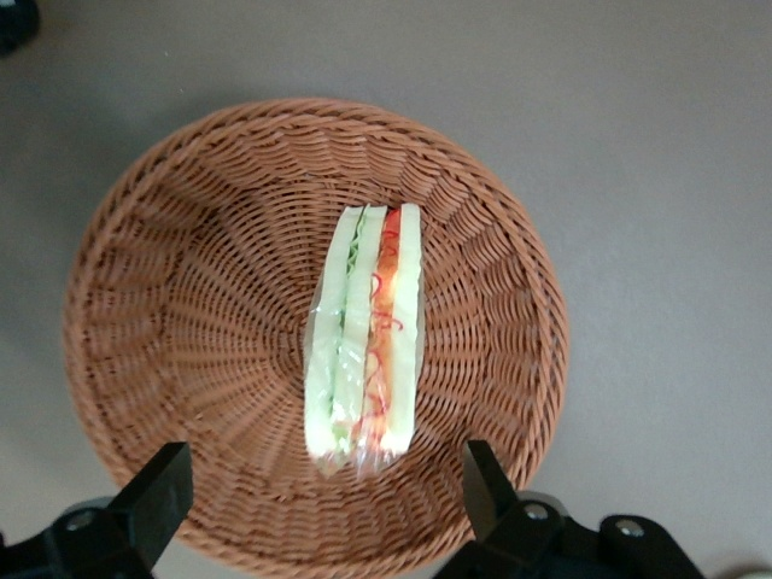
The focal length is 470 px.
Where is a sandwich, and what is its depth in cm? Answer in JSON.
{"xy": [364, 344], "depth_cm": 23.5}
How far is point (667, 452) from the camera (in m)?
0.325
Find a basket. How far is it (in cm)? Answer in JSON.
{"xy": [180, 302], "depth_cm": 30.1}
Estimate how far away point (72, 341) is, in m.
0.261
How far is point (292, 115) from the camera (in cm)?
24.1
